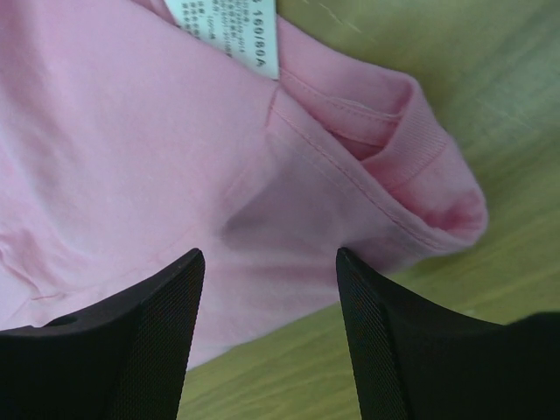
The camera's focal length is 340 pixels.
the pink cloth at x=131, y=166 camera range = 6.5 inches
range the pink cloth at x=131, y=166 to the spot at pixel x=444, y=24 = 5.6 inches
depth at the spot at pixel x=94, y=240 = 7.6 inches
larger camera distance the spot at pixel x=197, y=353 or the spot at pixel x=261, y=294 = the spot at pixel x=197, y=353
